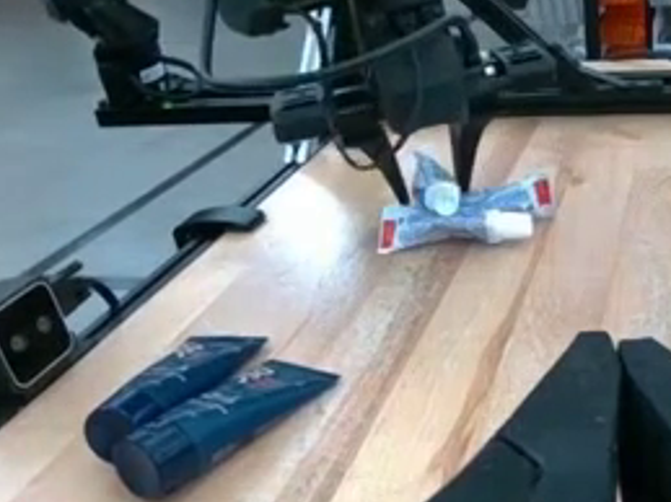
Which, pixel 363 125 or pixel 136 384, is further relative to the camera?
pixel 363 125

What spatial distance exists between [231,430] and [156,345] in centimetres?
12.2

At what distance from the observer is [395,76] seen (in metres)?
0.471

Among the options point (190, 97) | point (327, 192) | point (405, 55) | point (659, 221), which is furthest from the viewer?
point (190, 97)

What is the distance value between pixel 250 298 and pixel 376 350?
0.358 ft

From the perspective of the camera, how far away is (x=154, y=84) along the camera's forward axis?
0.909 metres

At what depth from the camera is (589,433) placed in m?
0.071

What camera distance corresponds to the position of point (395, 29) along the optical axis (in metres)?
0.484

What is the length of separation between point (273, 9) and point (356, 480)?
9.67 inches

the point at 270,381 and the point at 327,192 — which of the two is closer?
the point at 270,381

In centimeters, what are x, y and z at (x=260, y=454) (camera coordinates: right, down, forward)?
(-3.1, 9.0, 39.1)

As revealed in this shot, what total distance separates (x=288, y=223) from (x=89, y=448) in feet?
0.789

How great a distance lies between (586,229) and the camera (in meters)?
0.529

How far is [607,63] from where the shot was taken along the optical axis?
806mm

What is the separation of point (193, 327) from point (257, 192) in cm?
20.1

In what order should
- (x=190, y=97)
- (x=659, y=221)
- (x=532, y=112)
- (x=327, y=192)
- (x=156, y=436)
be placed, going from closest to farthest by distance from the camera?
(x=156, y=436) < (x=659, y=221) < (x=327, y=192) < (x=532, y=112) < (x=190, y=97)

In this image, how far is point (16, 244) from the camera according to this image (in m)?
2.808

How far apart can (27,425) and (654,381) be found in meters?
0.415

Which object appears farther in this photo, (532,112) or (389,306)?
(532,112)

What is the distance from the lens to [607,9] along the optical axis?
2.407m

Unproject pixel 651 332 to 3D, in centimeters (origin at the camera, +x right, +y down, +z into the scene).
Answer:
(16.1, 4.3, 40.9)

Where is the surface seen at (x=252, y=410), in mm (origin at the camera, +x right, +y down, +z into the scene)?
(-35, 72, 399)

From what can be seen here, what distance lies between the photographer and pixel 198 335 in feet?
1.643
